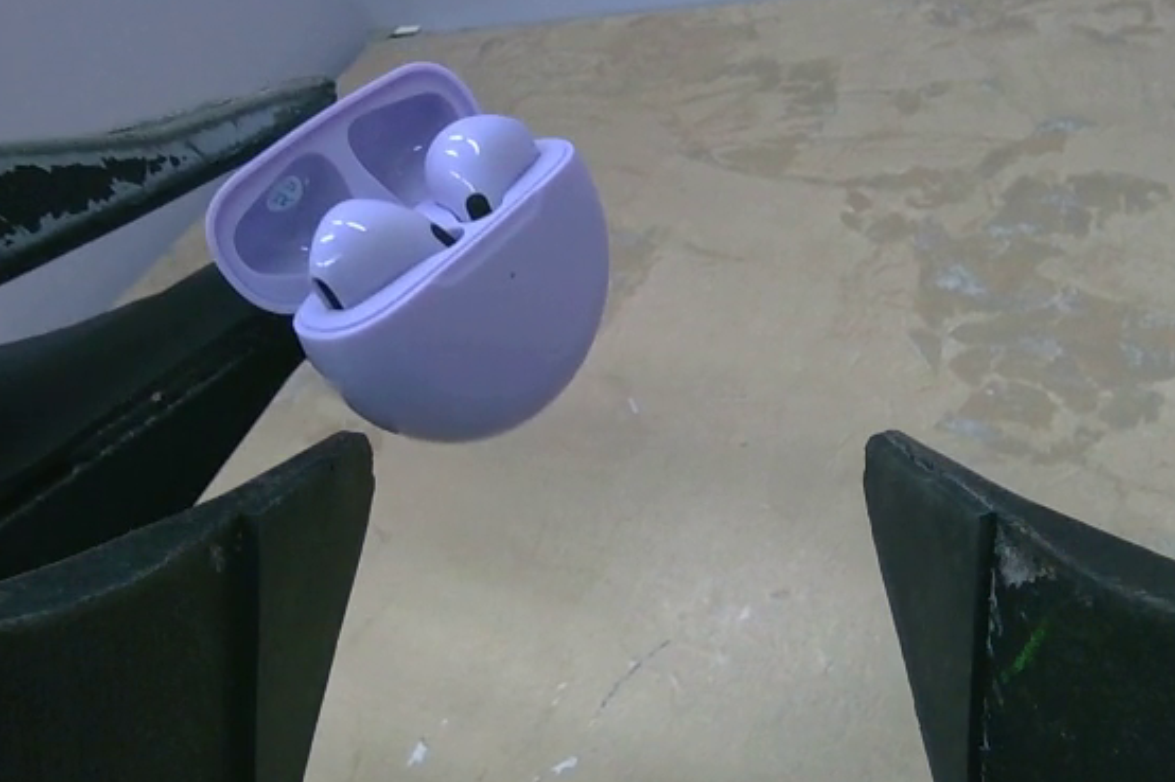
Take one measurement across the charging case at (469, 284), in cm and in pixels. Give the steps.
Actual size ≈ 5.1 cm
Edge pixels: (309, 121), (566, 383)
Size in the image = √((566 − 309)² + (383 − 121)²) = 367 px
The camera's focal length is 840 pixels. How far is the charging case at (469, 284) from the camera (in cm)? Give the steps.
Depth = focal length × actual size / size in the image = 840 × 5.1 / 367 = 11.7 cm
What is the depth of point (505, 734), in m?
0.271
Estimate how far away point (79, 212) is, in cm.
10.4
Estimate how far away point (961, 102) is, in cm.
40.2
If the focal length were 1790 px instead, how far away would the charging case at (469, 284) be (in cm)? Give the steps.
Depth = focal length × actual size / size in the image = 1790 × 5.1 / 367 = 24.9 cm
